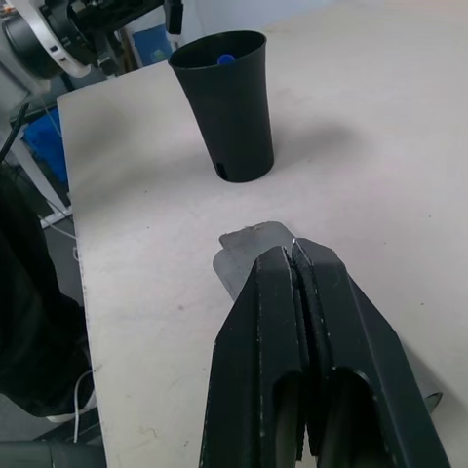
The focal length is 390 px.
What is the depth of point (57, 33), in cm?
28.8
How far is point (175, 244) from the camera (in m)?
0.319
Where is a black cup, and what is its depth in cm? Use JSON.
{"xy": [218, 68], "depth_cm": 28.1}
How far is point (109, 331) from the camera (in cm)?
27.0
